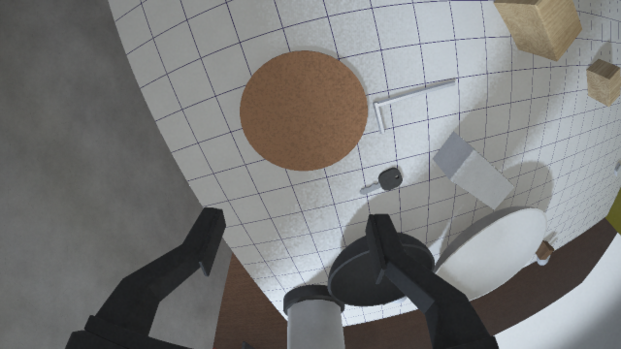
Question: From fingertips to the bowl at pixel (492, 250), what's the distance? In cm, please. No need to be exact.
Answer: My estimate: 36 centimetres.

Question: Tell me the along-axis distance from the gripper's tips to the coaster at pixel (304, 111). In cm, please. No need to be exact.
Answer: It's 11 centimetres.

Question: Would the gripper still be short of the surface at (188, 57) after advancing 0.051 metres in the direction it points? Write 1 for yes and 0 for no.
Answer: 1

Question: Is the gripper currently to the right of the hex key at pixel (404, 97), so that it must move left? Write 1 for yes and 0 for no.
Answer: 0

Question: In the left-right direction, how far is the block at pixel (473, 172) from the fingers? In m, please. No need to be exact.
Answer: Estimate: 0.14 metres to the right.

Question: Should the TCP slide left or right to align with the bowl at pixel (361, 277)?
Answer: Right, that's it.

